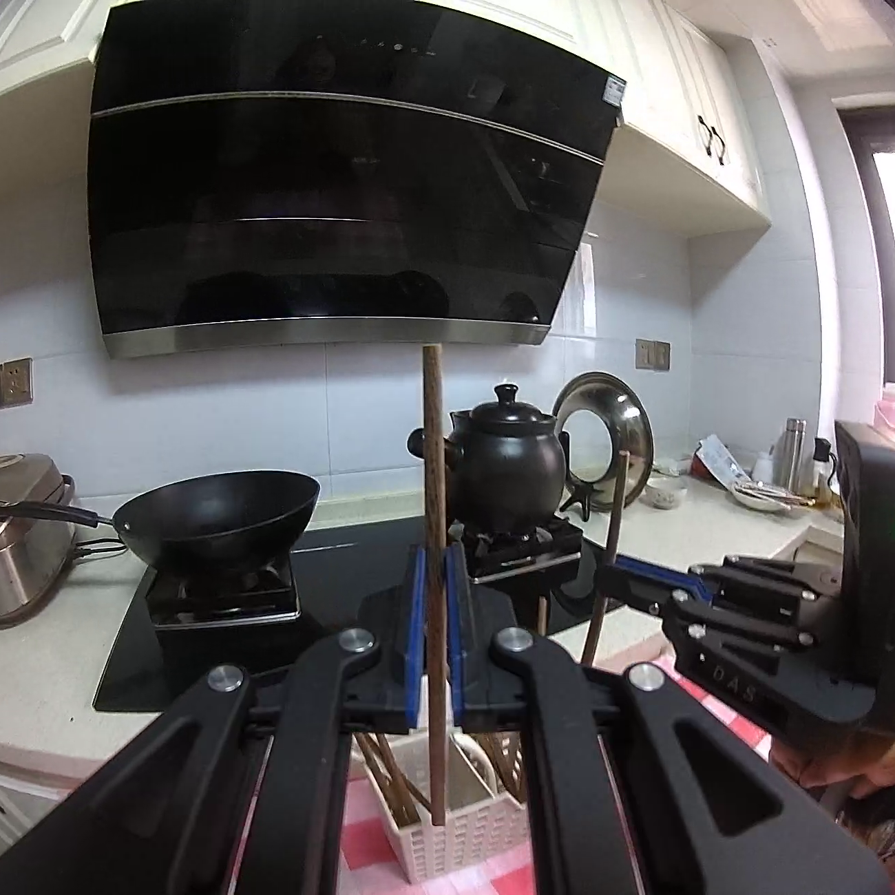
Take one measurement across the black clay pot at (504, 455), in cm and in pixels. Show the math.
Physical size ≈ 23.6 cm
Opposite edges: (506, 384), (506, 533)
Size in pixels = 533 - 384 = 149 px
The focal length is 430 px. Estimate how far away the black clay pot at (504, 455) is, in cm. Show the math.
Depth = focal length · physical size / size in pixels = 430 · 23.6 / 149 = 68.1 cm
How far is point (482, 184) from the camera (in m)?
0.625
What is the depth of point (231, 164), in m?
0.468
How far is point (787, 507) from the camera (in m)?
0.776
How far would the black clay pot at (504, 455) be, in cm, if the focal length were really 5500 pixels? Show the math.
Depth = focal length · physical size / size in pixels = 5500 · 23.6 / 149 = 871.1 cm
